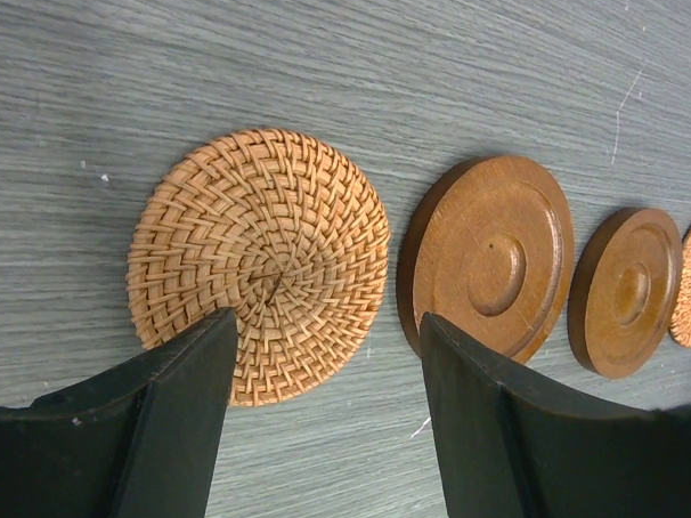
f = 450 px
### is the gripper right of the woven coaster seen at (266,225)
yes

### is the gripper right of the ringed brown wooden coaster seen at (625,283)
no

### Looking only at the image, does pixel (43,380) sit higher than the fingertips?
no

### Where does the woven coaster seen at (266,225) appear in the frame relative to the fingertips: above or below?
above

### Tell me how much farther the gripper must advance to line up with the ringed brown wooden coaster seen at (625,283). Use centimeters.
about 8.8 centimeters

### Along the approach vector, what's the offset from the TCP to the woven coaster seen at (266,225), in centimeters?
about 2.4 centimeters

